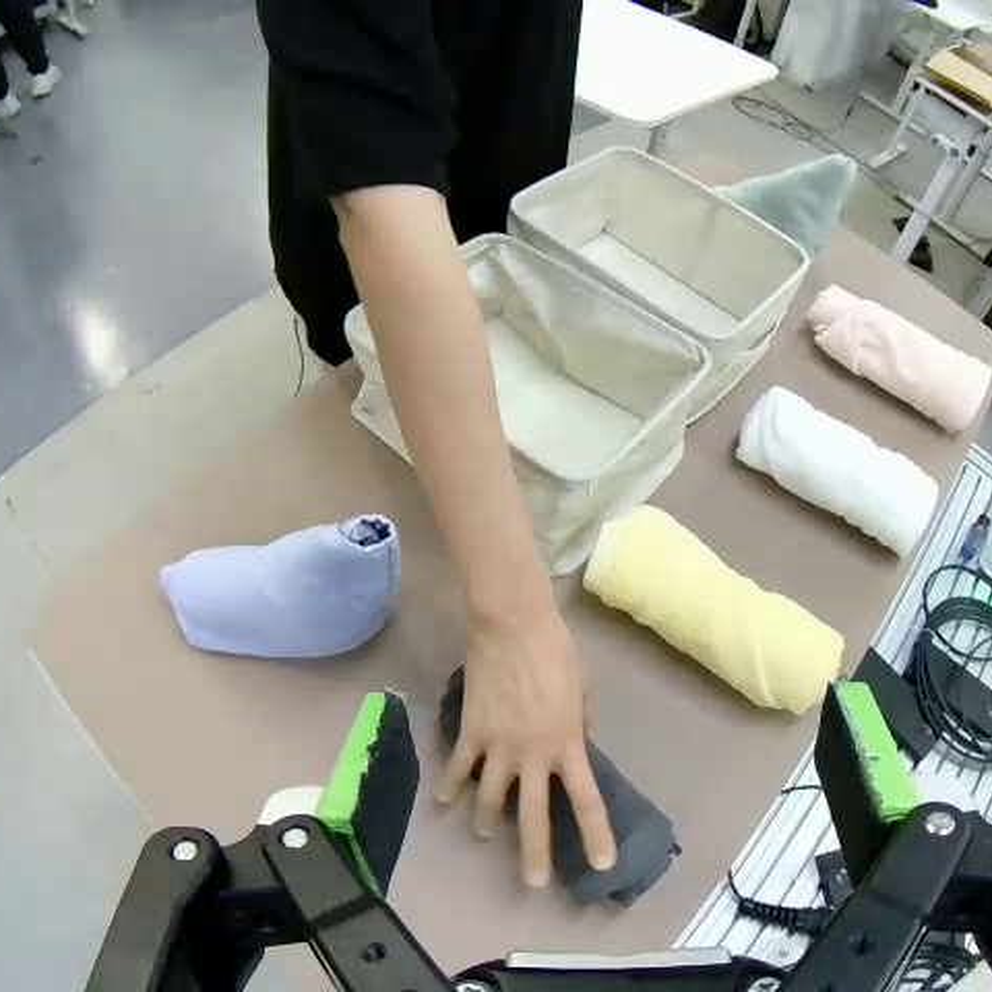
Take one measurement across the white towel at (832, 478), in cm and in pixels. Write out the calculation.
Real span ≈ 8.5 cm
Endpoints: (817, 505), (859, 433)
Span in the image = √((859 - 817)² + (505 - 433)²) = 83 px
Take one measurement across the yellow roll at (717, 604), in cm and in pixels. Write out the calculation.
Real span ≈ 7.7 cm
Endpoints: (686, 652), (737, 574)
Span in the image = √((737 - 686)² + (652 - 574)²) = 93 px
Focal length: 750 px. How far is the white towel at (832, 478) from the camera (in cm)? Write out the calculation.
Distance from the camera = focal length × real span / span in the image = 750 × 8.5 / 83 = 76.8 cm
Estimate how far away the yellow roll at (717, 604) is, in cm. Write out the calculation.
Distance from the camera = focal length × real span / span in the image = 750 × 7.7 / 93 = 62.1 cm
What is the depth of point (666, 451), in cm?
73.1
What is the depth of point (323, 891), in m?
0.084
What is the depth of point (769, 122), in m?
3.243
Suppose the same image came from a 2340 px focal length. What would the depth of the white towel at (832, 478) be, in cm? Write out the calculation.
Distance from the camera = focal length × real span / span in the image = 2340 × 8.5 / 83 = 239.6 cm
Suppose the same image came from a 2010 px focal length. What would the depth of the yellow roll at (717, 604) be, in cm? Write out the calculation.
Distance from the camera = focal length × real span / span in the image = 2010 × 7.7 / 93 = 166.4 cm
